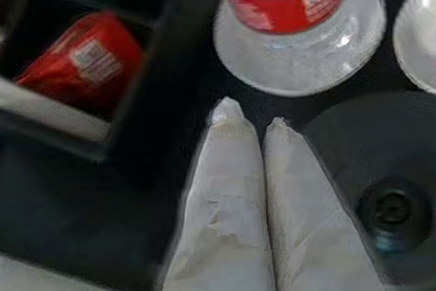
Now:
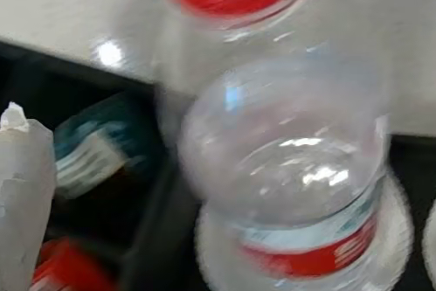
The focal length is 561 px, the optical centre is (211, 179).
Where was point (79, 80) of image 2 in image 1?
out of view
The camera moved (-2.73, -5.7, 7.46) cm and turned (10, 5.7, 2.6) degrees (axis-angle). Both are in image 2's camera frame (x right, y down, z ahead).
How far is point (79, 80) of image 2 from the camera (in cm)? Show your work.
Match in image 1: out of view, so can't triangulate
Estimated depth ≈ 24.5 cm
